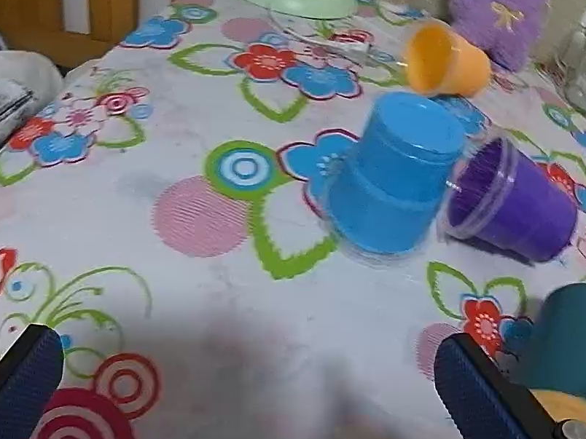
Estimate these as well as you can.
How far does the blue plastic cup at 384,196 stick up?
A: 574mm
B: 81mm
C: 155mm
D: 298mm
B
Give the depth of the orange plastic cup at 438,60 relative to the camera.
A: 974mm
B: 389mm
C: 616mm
B
